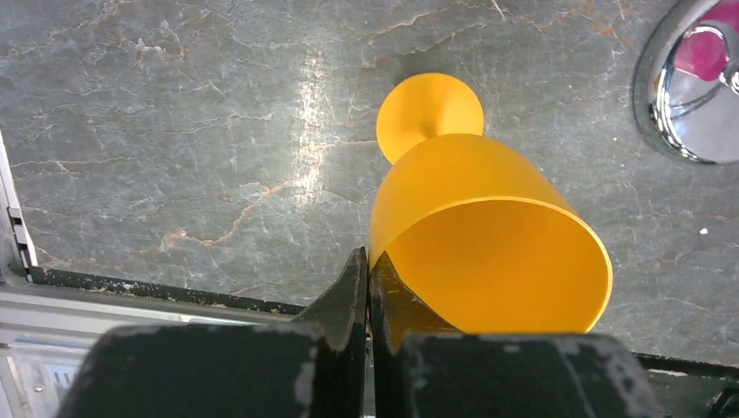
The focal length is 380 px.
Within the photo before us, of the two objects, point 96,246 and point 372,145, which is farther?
point 96,246

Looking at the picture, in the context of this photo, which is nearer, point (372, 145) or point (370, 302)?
point (370, 302)

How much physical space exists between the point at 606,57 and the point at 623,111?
48 mm

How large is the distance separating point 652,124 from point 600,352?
1.132 feet

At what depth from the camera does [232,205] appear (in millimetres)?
344

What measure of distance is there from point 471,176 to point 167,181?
308 millimetres

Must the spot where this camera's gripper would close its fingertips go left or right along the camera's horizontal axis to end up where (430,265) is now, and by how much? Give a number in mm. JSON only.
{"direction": "right", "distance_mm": 28}

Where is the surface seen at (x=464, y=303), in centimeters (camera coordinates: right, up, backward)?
(3.8, -4.0, -16.3)

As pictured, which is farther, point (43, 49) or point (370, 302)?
point (43, 49)

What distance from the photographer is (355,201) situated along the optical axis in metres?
0.342

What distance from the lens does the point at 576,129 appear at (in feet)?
1.030

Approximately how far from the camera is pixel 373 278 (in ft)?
0.370

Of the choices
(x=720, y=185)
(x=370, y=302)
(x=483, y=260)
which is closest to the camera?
(x=370, y=302)

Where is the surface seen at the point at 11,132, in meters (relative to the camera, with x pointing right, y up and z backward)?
(-0.311, 0.067, -0.320)

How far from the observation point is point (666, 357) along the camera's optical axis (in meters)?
0.413

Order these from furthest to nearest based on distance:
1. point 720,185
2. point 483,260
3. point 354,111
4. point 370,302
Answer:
1. point 720,185
2. point 354,111
3. point 483,260
4. point 370,302

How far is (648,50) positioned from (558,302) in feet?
0.838

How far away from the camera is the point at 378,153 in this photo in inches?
12.76

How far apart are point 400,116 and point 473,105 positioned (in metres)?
0.049

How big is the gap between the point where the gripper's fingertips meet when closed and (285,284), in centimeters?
25.2

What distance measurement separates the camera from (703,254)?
1.181 feet

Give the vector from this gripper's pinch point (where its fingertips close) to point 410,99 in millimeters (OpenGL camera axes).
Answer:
(25, 91, -99)

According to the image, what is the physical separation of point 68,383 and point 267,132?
0.393m

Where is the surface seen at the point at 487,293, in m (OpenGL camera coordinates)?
(0.048, -0.036, -0.163)

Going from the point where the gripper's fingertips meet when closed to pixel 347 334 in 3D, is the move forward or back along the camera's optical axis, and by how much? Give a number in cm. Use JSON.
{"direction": "back", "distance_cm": 7.8}

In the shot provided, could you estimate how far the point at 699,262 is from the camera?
1.192 feet

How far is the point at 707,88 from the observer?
0.281m
